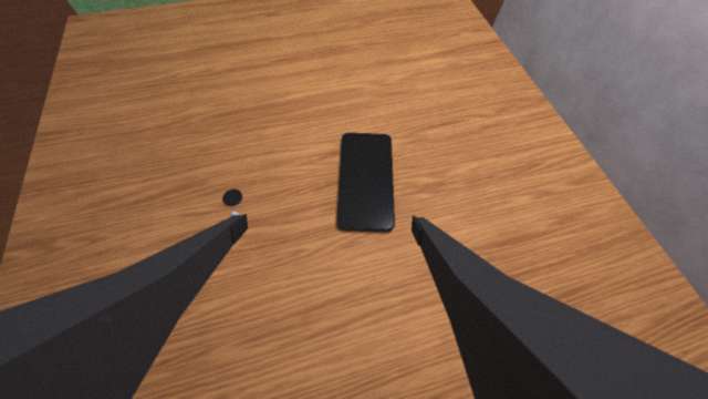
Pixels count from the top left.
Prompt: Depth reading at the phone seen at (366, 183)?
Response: 36 cm

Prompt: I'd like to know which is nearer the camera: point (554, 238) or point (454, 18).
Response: point (554, 238)

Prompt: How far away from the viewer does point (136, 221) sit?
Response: 34 cm

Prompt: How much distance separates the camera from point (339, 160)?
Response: 38 cm

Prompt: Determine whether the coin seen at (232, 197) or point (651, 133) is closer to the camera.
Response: the coin seen at (232, 197)

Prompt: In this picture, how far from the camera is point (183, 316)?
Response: 29 cm

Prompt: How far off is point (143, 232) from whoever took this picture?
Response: 33 cm

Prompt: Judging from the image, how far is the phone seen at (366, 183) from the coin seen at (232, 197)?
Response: 17 cm

